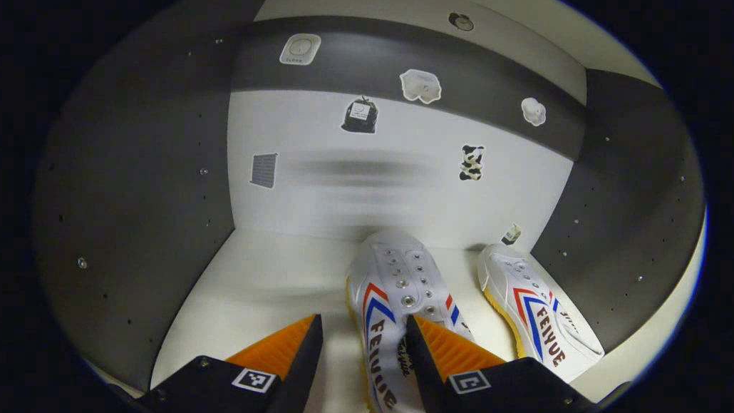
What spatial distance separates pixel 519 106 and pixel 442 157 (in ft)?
0.464

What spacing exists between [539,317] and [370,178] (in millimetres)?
250

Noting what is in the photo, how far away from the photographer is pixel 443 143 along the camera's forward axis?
249 mm

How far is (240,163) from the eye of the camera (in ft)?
0.798

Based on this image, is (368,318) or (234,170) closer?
(368,318)

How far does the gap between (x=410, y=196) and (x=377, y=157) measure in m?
0.070

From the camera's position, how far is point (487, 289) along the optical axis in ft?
0.737

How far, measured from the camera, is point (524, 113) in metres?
0.224

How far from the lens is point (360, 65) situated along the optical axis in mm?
199

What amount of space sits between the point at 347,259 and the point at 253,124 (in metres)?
0.214

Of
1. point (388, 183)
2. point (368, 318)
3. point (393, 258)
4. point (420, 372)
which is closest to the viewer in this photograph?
point (420, 372)

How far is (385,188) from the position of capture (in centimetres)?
27.5

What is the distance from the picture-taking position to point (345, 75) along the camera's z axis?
204 millimetres

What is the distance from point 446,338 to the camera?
0.101m

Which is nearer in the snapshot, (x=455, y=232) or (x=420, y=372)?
(x=420, y=372)

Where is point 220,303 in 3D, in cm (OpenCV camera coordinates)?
(-13.9, 10.0, 16.3)

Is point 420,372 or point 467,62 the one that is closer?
point 420,372

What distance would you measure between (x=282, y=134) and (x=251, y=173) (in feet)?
0.224

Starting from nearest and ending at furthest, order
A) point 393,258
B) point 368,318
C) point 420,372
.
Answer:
point 420,372, point 368,318, point 393,258

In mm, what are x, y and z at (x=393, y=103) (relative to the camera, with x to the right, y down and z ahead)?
(28, -128, 223)

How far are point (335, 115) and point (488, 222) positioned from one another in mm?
270

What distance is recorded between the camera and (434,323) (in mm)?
122

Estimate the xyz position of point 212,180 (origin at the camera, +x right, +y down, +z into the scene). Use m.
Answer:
(-0.169, -0.036, 0.207)
